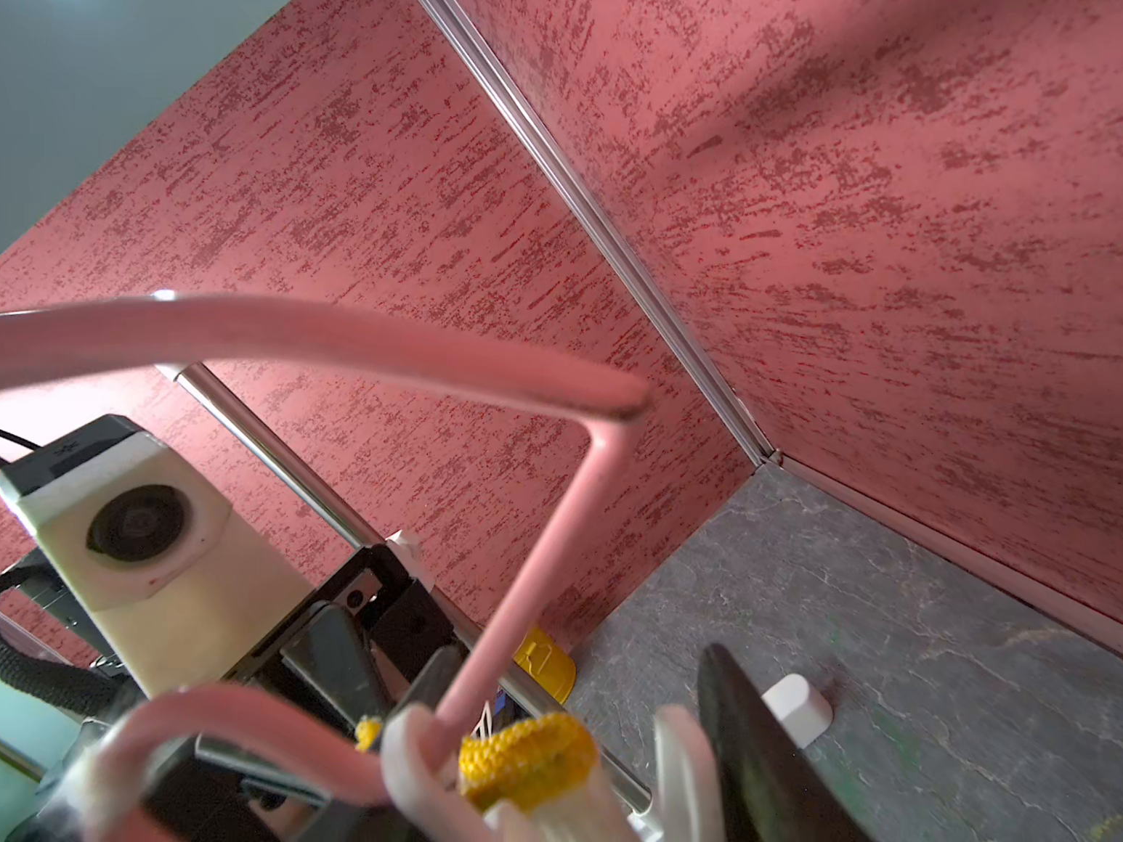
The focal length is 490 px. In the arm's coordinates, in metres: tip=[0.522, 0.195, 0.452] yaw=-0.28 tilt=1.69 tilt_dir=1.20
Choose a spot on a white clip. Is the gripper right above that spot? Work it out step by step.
White clip: pixel (404, 757)
Going straight down, the gripper lands at: (581, 675)
Error right in the picture ≈ -0.011 m
Error up in the picture ≈ -0.025 m
Picture right, in the arm's axes = (cos(yaw), sin(yaw)) = (cos(-0.28), sin(-0.28)) = (0.961, -0.276)
Picture up, in the arm's axes = (-sin(yaw), cos(yaw)) = (0.276, 0.961)
Move = error right · picture right + error up · picture up = -0.011 · (0.961, -0.276) + (-0.025) · (0.276, 0.961) = (-0.017, -0.021) m
Target = tip + move = (0.522, 0.195) + (-0.017, -0.021) = (0.505, 0.174) m
Length of the move = √((-0.017)² + (-0.021)²) = 0.027 m
Lined up (within 0.02 m)? 0.027 ≥ 0.02, so no
